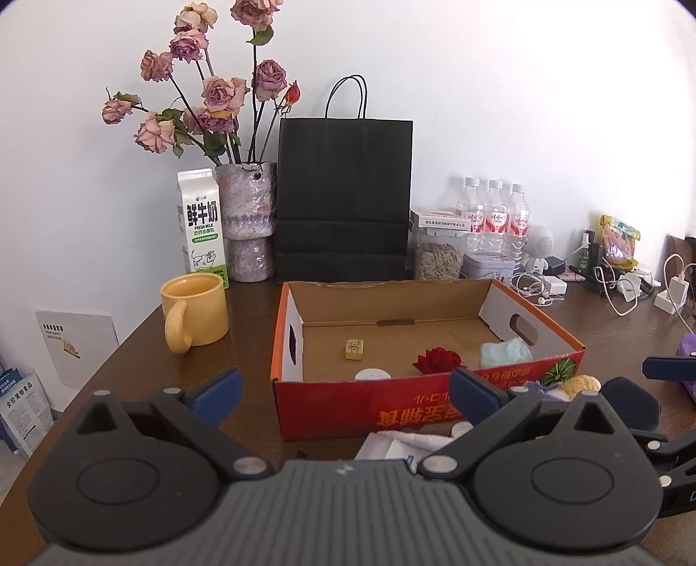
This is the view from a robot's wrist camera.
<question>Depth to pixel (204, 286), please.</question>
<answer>46.3 cm</answer>
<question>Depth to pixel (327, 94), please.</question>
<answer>61.0 cm</answer>
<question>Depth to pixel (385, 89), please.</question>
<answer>60.9 cm</answer>
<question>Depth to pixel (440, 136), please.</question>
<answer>65.0 cm</answer>
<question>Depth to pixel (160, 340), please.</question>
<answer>42.2 cm</answer>
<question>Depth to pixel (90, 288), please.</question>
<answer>75.4 cm</answer>
